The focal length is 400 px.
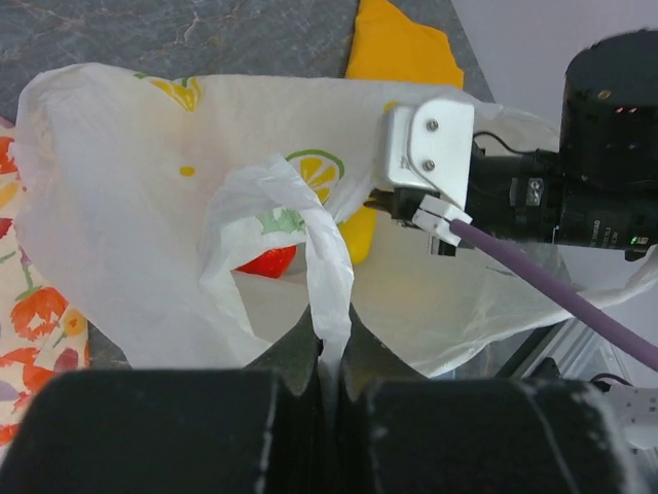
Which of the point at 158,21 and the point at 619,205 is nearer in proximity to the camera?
the point at 619,205

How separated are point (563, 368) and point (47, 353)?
2.460ft

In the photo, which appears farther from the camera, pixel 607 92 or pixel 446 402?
pixel 607 92

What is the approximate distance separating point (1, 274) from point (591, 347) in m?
0.89

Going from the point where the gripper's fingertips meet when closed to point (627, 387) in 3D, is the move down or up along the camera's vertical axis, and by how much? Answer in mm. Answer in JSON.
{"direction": "down", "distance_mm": 153}

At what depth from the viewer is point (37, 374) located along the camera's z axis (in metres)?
0.30

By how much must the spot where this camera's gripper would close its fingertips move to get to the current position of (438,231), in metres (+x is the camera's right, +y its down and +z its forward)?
(0.051, -0.027, 0.045)

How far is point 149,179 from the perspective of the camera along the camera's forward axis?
0.32 metres

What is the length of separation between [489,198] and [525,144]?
6.7 cm

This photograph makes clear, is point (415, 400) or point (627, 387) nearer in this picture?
point (415, 400)

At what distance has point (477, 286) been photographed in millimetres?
314

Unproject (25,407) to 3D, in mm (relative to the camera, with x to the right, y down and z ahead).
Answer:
(-235, 120, 303)

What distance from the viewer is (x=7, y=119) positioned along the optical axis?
339mm

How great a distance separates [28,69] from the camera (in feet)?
1.16

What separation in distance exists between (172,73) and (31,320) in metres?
0.27

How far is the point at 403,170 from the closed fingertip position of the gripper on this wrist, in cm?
8.5

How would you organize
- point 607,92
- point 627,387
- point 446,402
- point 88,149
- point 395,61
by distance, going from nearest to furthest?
point 446,402 < point 607,92 < point 88,149 < point 627,387 < point 395,61

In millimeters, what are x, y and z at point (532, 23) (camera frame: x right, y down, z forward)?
(332, -379, 671)

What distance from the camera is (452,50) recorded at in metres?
0.69

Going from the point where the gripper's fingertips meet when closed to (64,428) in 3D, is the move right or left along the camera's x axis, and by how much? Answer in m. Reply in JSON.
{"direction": "left", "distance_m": 0.019}

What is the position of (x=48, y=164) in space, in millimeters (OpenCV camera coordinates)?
(-211, -62, 294)

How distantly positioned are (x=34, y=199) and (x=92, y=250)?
6.8 cm

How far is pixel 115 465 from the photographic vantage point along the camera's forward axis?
2.9cm

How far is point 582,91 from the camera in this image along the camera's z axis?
0.18 meters

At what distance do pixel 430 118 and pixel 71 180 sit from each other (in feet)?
0.83

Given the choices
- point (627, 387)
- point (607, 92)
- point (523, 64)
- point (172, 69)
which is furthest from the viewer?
point (523, 64)

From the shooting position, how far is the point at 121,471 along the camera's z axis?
1.14 inches
